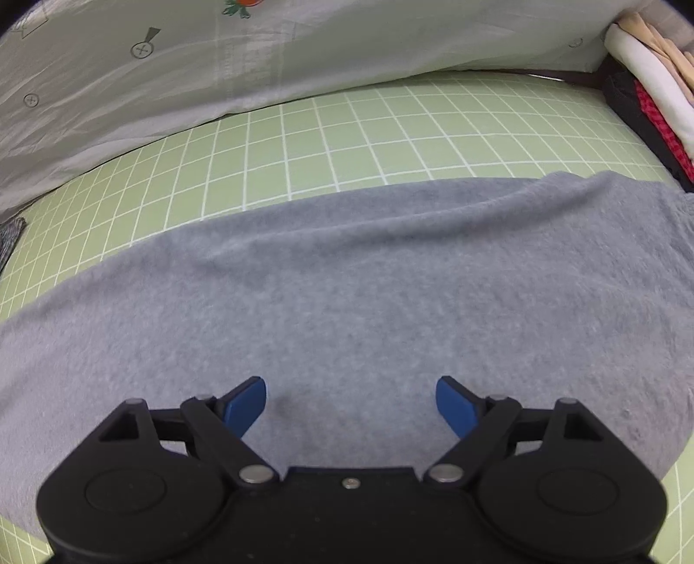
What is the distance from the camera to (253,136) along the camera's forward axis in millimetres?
292

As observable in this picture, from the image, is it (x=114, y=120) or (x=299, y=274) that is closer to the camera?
(x=299, y=274)

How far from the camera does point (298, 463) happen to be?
0.15 m

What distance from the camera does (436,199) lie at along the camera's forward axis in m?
0.22

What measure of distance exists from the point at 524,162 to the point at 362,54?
0.681 feet

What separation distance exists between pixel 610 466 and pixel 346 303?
0.16m

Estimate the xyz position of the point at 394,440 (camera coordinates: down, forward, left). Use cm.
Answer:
(6.9, 15.2, -2.0)

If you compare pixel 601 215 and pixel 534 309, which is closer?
pixel 534 309

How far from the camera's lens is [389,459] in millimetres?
148

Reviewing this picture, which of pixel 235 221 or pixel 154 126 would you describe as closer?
pixel 235 221

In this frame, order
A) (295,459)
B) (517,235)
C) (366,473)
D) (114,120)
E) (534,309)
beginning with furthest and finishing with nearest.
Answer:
(114,120)
(517,235)
(534,309)
(295,459)
(366,473)

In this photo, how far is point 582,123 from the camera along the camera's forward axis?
11.56 inches

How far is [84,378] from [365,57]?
0.41m

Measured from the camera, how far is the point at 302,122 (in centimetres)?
29.6

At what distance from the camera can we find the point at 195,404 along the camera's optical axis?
83 millimetres

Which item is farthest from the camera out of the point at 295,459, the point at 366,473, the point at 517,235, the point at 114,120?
the point at 114,120

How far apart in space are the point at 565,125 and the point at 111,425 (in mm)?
467

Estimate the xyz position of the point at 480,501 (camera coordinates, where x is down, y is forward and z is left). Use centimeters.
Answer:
(3.5, 4.7, -2.2)

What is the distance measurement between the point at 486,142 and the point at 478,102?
9.2cm

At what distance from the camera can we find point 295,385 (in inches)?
6.65

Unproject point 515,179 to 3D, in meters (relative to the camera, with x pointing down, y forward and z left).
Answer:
(-0.098, 0.219, -0.127)

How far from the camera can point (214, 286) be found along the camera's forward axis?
0.20m

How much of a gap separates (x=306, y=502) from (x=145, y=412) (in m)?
0.06
